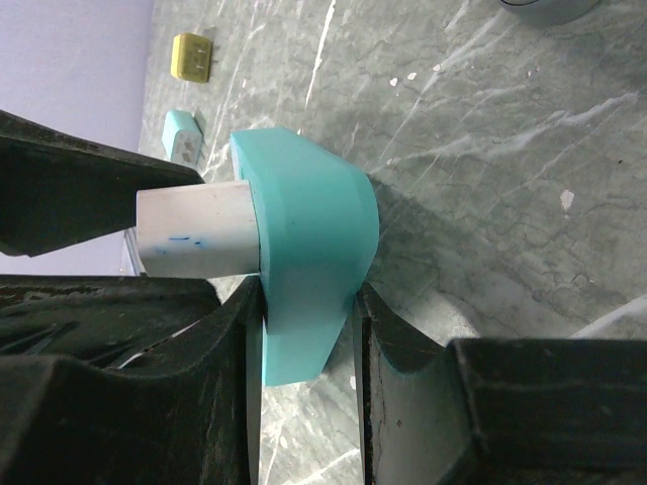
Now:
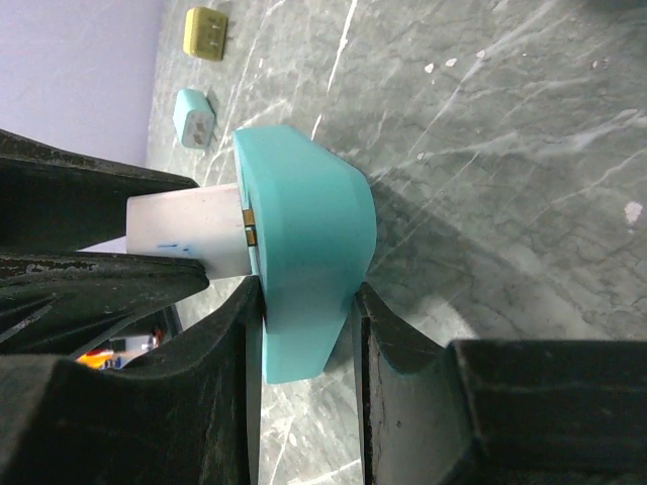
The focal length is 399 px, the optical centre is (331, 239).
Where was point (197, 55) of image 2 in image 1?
[184, 78]
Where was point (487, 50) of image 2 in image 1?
[442, 64]
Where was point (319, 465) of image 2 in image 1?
[310, 464]
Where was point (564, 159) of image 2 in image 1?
[510, 156]
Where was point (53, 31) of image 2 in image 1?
[44, 60]
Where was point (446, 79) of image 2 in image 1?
[408, 91]
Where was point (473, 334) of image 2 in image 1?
[442, 322]
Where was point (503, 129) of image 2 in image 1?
[459, 133]
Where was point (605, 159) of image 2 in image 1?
[542, 154]
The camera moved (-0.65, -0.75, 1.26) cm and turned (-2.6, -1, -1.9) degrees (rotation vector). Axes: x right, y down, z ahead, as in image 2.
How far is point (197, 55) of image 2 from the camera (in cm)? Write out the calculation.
Same point in image 1: (184, 78)
Lens distortion: small
With the camera's turn undone = (184, 78) rotated by (2.6, 1, 1.9) degrees = (195, 53)
Shift in x = 195 − 197 = -2 px, too small to triangulate
Depth by eye ≈ 35.7 cm
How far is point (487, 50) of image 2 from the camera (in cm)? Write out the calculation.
Same point in image 1: (442, 64)
Lens distortion: small
With the camera's turn undone = (442, 64) rotated by (2.6, 1, 1.9) degrees = (458, 45)
Shift in x = 458 − 487 = -29 px
Pixels from centre = 458 − 331 = 127 px
Depth = (focal length × move right − pixels from centre × move ahead) / shift = (399 × (-0.65) − 127 × 1.26) / (-29) = (-259.35 − 160.02) / (-29) = -419.37 / (-29) = 14.5 cm
